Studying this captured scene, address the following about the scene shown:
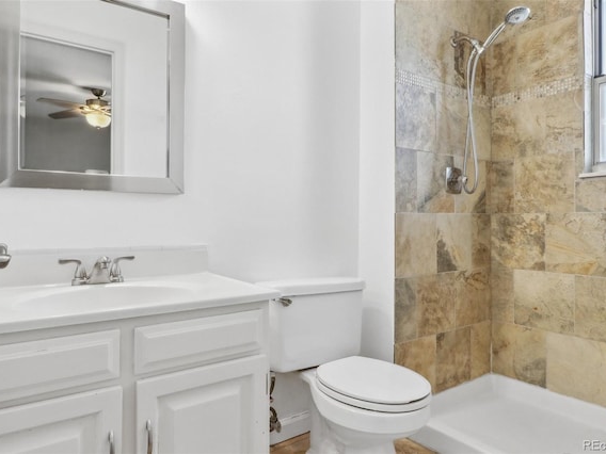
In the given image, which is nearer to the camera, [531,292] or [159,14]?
[159,14]

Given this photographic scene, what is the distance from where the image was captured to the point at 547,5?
7.17 ft

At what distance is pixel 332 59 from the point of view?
6.89ft

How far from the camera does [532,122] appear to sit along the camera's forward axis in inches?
88.5

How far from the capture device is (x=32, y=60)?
141 centimetres

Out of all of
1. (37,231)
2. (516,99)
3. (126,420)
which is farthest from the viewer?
(516,99)

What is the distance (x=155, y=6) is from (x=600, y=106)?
82.6 inches

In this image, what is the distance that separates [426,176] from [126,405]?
1.64m

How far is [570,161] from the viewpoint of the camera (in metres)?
2.09

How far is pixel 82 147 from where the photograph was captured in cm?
150

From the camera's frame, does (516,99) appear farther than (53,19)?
Yes

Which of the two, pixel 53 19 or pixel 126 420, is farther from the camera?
pixel 53 19

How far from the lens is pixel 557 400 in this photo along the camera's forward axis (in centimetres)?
213

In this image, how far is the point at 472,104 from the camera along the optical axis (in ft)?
7.60

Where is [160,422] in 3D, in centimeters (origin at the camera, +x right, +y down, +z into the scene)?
(-38, 52, 113)

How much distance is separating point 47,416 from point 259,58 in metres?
1.54

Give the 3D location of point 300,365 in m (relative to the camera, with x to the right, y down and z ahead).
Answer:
(-0.01, 0.57, 1.76)

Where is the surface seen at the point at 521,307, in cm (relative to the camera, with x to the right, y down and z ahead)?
(119, 44, 230)

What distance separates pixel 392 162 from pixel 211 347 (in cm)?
125

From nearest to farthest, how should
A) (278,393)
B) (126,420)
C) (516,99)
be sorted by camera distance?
(126,420) < (278,393) < (516,99)

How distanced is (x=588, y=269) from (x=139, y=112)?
2139 mm

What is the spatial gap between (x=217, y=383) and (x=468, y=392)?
1626 millimetres

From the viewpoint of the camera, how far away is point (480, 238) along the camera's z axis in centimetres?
238
